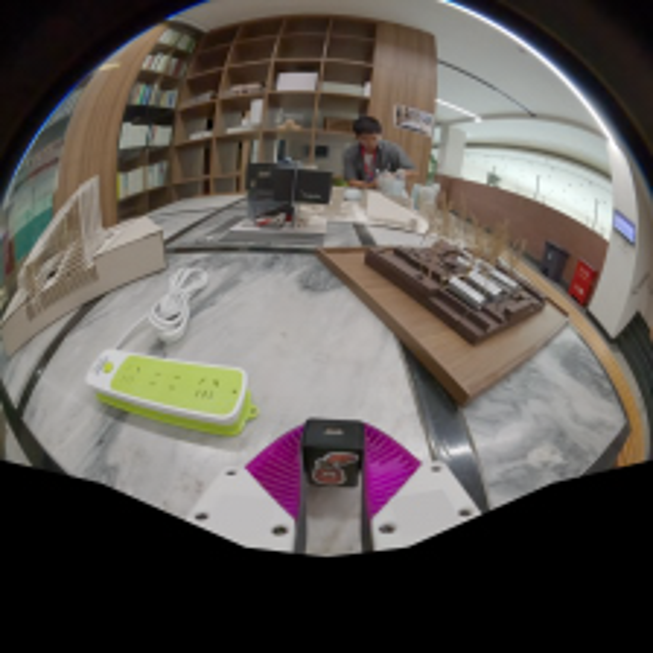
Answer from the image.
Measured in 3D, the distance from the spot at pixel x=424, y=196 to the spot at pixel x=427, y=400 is 1.535 metres.
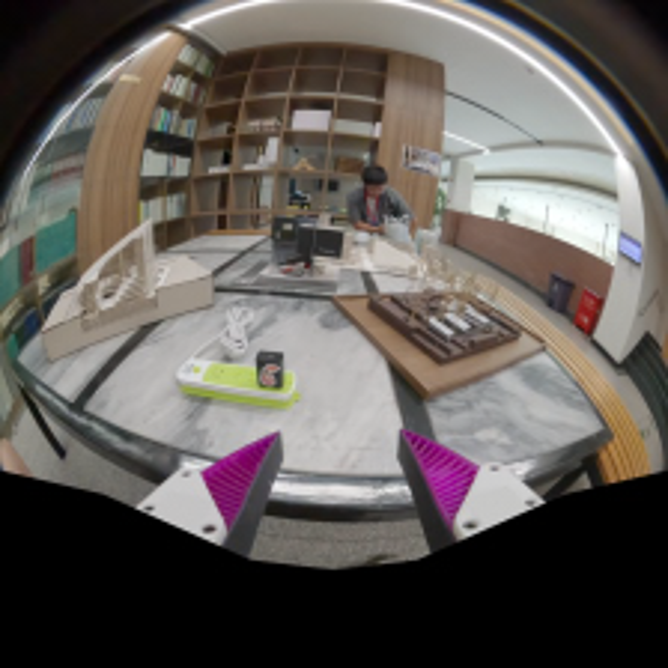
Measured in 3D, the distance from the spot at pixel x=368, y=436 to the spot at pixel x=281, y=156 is 3.084 metres.
